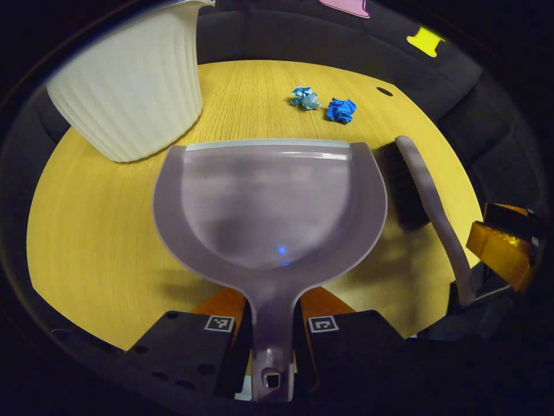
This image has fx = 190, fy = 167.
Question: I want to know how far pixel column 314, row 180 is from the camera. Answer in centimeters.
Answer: roughly 16.8 cm

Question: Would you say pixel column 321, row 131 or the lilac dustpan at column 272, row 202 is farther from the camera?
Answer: pixel column 321, row 131

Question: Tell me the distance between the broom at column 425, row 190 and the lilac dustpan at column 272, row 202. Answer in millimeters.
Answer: roughly 159 mm

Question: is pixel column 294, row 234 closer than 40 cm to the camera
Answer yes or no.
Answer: yes

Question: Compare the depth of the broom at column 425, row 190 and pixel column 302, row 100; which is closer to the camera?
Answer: the broom at column 425, row 190

